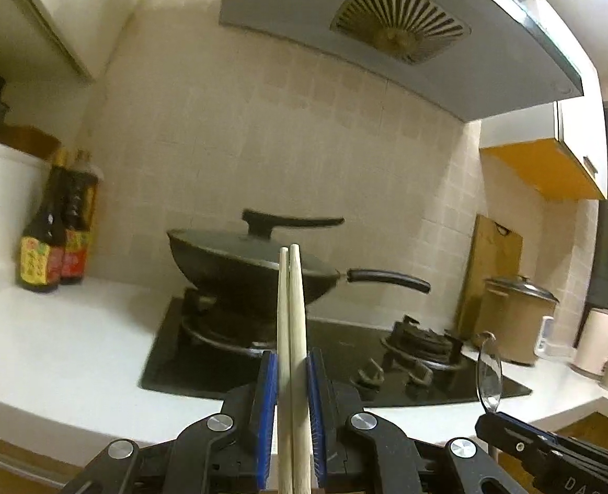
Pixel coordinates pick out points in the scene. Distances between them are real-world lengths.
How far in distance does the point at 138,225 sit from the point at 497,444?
0.809 m

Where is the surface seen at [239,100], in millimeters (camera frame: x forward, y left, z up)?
(779, 167, 393)

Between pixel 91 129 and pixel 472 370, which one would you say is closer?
pixel 472 370

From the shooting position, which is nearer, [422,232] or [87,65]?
[87,65]

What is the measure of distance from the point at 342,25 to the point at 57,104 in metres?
0.788

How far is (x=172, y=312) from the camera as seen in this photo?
0.562 m

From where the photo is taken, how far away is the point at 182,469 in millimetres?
54

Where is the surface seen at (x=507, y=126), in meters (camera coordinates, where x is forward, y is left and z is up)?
(0.925, -0.722, 0.451)

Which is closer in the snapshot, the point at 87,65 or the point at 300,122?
the point at 87,65

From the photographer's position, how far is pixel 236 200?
2.623ft

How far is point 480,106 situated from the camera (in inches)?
34.77

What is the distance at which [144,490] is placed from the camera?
5.3cm

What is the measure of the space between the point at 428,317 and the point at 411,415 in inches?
28.01

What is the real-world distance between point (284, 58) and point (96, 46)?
1.681 ft

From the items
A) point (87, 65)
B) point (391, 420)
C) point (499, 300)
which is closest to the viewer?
point (391, 420)

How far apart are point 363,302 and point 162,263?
576 millimetres

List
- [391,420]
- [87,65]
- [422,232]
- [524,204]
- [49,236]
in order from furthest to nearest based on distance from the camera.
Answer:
[524,204], [422,232], [87,65], [49,236], [391,420]

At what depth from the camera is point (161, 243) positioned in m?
0.748

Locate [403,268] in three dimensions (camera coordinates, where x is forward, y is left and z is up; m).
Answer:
(0.969, -0.312, -0.064)

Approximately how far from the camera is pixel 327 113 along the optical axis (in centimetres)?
85.6

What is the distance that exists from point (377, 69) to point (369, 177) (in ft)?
1.164

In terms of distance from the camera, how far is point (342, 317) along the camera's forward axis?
918mm

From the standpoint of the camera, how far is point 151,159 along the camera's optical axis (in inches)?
28.51
